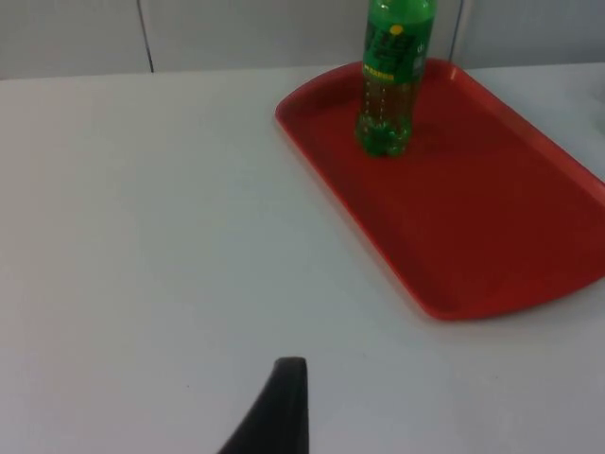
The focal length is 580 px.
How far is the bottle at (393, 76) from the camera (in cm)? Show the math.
Physical size ≈ 5.6 cm
Opposite edges: (363, 73), (420, 80)
Apparent size = √((420 - 363)² + (80 - 73)²) = 57 px
Distance = focal length × physical size / apparent size = 580 × 5.6 / 57 = 57.0 cm
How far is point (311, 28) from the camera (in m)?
0.727
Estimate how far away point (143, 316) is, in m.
0.486
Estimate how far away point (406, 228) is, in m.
0.561
